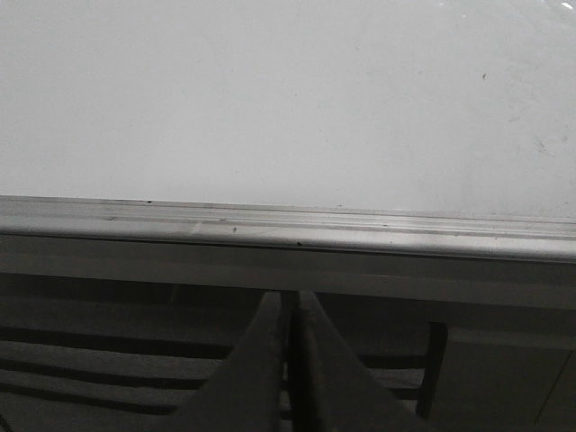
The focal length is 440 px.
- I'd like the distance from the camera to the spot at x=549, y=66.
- ~21.0 cm
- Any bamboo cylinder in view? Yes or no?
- No
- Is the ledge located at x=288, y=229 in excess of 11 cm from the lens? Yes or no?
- Yes
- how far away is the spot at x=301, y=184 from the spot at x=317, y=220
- ~1.9 cm
